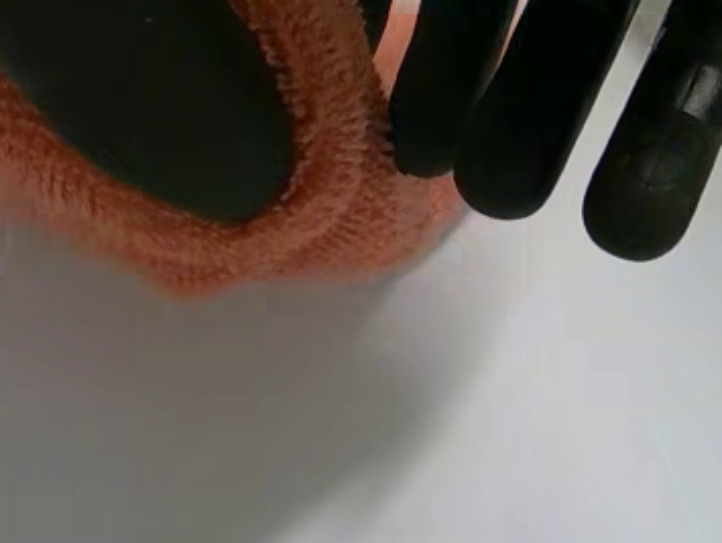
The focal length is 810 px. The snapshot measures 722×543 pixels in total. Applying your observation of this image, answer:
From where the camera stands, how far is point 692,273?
0.388 metres

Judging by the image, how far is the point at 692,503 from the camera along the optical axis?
0.286 metres

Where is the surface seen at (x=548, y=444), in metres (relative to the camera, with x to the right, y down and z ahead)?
(0.062, 0.057, 0.264)

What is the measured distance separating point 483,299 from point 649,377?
8.2 cm

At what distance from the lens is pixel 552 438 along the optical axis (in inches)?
10.52

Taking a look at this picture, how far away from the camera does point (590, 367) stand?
11.70 inches

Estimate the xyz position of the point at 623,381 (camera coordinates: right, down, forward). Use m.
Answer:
(0.100, 0.042, 0.303)

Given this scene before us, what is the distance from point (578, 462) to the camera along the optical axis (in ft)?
0.876

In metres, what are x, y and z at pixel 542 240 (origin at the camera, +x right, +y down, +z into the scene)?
(0.074, -0.013, 0.324)

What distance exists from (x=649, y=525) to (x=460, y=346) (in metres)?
0.088

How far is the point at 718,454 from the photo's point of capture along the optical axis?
310 millimetres

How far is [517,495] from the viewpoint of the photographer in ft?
0.810

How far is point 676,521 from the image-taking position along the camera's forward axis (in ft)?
0.907

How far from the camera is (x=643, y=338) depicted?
0.327 meters
